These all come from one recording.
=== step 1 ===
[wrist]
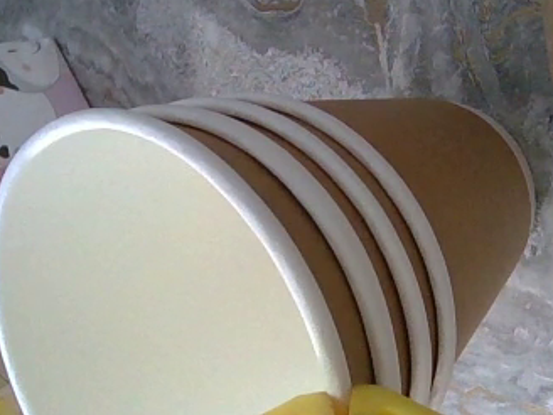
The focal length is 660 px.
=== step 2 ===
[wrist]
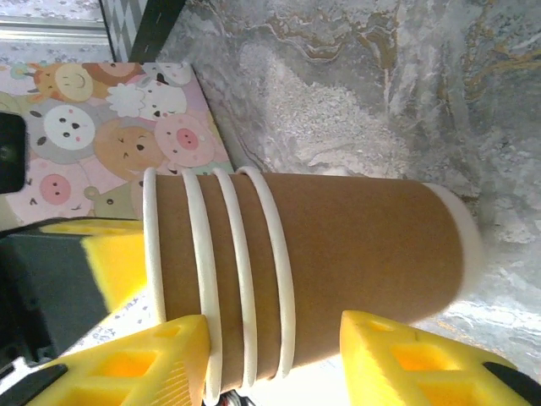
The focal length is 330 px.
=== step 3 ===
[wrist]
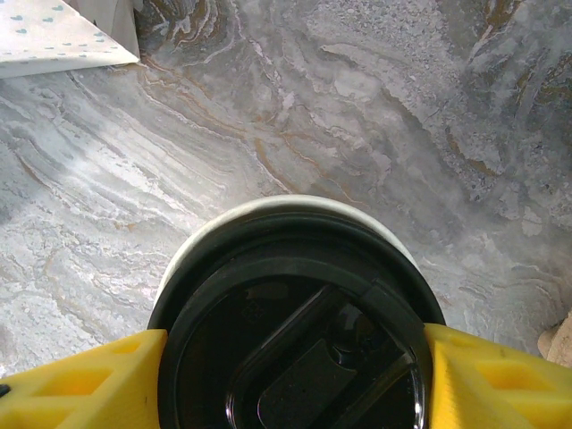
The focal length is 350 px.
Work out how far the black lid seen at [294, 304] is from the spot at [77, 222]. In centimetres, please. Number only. 16.8
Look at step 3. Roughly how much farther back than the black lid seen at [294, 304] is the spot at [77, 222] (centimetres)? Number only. 11.4
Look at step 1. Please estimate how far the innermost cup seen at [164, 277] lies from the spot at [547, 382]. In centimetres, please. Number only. 13.3
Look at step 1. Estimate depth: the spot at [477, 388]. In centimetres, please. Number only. 23.4
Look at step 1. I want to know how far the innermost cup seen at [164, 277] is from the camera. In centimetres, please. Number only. 15.6
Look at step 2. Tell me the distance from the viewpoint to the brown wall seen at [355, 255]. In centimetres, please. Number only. 11.3
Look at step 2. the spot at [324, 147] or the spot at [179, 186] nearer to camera spot at [179, 186]
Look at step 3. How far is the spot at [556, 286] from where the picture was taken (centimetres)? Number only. 19.8
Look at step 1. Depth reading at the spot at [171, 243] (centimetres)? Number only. 15.2
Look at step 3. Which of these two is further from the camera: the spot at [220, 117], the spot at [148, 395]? spot at [220, 117]
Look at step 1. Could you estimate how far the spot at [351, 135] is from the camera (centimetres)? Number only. 11.8
